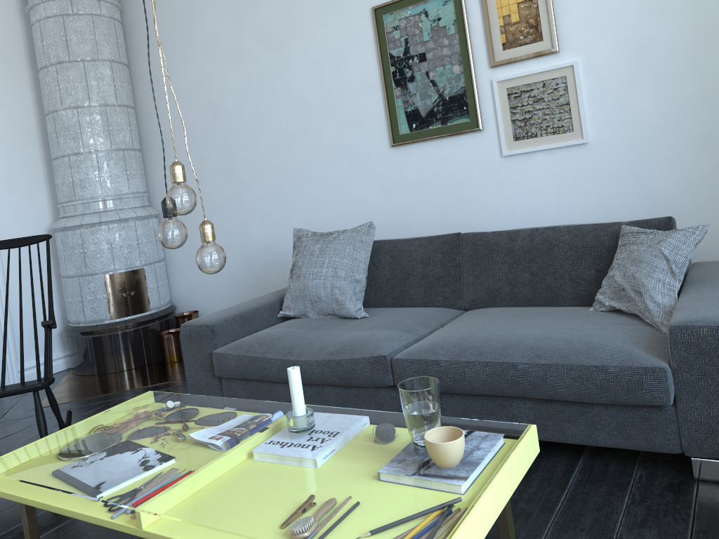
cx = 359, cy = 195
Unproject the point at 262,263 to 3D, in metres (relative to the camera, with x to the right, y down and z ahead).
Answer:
(-0.66, 0.46, 4.21)

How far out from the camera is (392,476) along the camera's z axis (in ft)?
34.0

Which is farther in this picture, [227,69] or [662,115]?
[227,69]

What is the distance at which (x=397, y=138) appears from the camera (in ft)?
11.7

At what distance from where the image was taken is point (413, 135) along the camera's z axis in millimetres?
3505

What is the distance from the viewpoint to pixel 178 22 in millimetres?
4418

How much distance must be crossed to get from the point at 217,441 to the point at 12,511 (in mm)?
8050

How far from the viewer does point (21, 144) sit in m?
4.41

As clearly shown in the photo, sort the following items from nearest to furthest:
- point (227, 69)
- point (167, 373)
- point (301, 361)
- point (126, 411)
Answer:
point (301, 361) → point (167, 373) → point (227, 69) → point (126, 411)

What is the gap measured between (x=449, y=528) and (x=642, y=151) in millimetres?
9027

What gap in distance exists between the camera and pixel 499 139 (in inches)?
128

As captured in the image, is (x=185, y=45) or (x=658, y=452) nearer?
(x=658, y=452)

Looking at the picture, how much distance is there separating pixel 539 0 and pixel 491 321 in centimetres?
162

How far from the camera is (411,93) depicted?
11.5 ft

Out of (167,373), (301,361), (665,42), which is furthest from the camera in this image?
(167,373)

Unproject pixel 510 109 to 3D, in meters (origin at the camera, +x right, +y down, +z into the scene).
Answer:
(0.78, -0.45, 3.21)

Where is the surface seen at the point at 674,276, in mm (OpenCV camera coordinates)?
(1123, 289, 2206)

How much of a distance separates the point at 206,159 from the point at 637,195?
2.83 meters

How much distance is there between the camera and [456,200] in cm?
342

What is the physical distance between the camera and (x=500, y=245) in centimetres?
290

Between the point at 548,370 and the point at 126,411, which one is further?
the point at 126,411

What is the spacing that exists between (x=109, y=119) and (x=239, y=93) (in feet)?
3.11

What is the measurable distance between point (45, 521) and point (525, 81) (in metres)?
2.79
